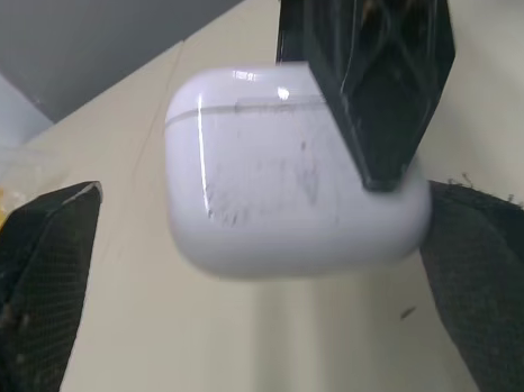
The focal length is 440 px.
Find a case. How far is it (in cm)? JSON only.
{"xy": [292, 167], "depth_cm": 8.0}
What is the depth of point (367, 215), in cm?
7.8
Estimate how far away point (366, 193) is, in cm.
7.9
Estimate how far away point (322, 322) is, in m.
0.187
